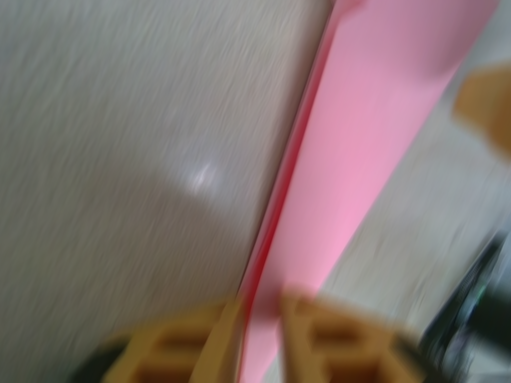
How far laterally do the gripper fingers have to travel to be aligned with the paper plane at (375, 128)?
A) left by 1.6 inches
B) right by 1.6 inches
B)

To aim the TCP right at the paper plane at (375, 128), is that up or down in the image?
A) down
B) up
B)

